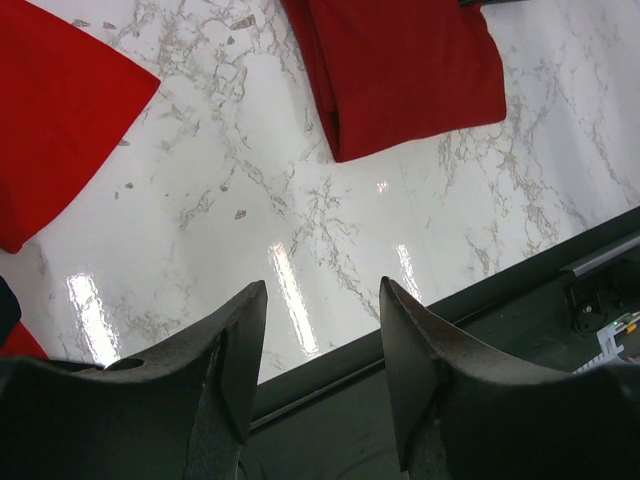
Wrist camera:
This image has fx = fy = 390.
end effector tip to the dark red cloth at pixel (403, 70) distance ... 28.6 centimeters
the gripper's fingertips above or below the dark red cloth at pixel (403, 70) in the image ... below
